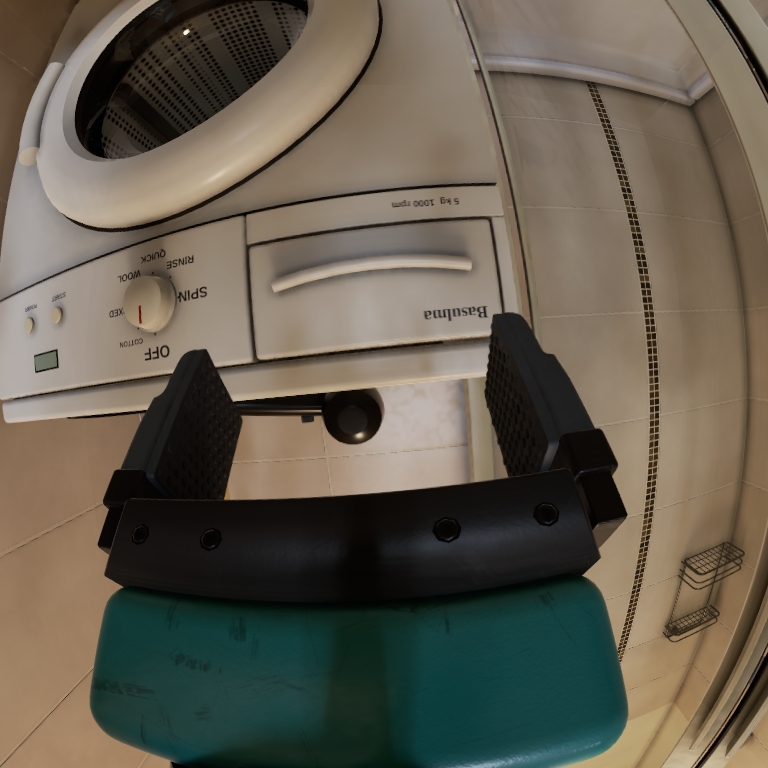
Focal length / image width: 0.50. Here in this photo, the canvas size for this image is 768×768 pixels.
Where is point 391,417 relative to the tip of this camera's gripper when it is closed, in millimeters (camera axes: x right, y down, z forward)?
(27, 73, 654)

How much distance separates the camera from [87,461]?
1.680 ft

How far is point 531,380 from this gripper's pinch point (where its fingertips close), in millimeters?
62

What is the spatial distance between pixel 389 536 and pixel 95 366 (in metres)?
0.365

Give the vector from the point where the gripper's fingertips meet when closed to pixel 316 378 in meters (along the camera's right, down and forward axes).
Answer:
(-0.040, 0.000, 0.156)

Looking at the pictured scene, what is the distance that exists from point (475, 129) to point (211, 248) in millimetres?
246

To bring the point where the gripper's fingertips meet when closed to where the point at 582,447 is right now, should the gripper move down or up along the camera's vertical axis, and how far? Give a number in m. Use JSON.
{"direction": "down", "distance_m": 0.018}

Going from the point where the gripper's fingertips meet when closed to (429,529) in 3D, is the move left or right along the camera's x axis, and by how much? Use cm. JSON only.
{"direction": "right", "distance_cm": 1.9}

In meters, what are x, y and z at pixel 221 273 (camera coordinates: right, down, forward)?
(-0.132, -0.090, 0.282)

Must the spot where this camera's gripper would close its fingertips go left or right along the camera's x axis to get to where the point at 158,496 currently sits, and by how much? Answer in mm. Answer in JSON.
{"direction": "left", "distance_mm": 49}

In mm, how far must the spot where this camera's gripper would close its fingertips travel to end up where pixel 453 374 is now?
165

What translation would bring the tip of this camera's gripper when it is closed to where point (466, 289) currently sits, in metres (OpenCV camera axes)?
(0.073, -0.067, 0.145)

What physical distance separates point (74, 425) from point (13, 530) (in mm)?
217

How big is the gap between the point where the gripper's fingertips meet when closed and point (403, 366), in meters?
0.156

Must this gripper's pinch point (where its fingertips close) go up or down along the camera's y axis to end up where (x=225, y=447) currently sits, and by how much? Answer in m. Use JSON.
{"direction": "down", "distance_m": 0.026}

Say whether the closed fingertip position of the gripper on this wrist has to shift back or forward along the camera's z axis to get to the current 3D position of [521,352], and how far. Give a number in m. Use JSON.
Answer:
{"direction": "back", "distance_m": 0.030}

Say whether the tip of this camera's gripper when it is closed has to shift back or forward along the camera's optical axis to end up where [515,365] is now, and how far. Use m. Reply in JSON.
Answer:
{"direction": "back", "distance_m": 0.033}

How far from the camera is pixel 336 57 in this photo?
241 millimetres

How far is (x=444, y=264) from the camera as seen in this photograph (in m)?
0.267

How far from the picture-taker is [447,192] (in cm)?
27.3
